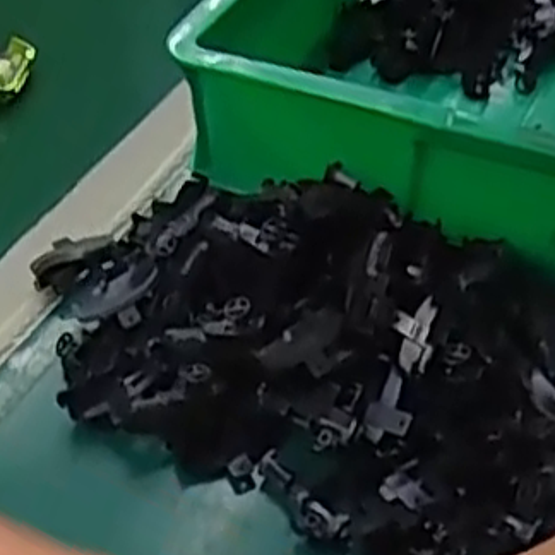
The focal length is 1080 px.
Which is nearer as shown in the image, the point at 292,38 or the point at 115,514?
the point at 115,514

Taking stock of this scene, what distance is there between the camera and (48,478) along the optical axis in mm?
410

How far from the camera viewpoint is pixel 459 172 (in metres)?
0.450

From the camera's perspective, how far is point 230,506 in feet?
1.334

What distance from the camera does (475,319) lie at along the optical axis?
427 millimetres

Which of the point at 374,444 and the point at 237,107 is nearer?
the point at 374,444

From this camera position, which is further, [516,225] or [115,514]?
[516,225]

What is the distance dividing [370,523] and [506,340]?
9.3 centimetres

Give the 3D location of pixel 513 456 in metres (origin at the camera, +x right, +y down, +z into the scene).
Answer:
(0.085, 0.065, 0.400)

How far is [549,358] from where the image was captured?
0.431m

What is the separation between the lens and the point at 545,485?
0.386 meters

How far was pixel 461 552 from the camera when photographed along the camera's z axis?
374 mm

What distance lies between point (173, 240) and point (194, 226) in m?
0.011

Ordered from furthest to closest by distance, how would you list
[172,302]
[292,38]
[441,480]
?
[292,38]
[172,302]
[441,480]

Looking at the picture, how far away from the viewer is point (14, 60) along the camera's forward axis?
2.071ft

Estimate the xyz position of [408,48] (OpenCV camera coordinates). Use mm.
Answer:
(72, -126, 599)

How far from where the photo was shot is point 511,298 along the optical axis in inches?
17.47

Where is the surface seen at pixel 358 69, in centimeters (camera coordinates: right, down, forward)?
(4.4, -11.4, 59.4)

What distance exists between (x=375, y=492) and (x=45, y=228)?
0.682ft

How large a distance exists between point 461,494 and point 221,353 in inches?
4.04

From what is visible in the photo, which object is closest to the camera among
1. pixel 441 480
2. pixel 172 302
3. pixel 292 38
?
pixel 441 480

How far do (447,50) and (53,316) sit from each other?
27.2 centimetres

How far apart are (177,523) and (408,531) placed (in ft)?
0.284
